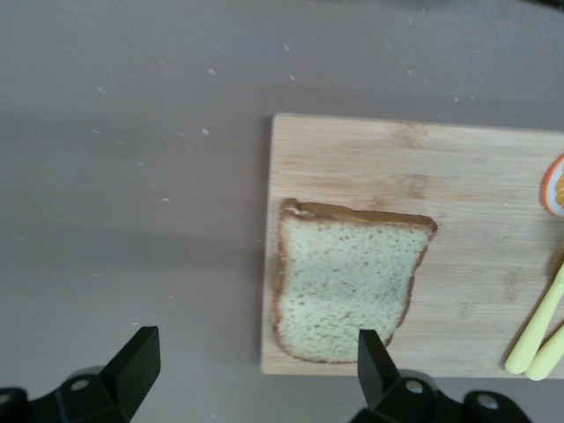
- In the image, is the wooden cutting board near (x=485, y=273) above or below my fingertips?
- above
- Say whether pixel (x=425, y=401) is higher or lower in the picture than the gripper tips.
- lower
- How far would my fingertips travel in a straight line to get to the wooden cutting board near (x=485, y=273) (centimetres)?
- 21.7 centimeters
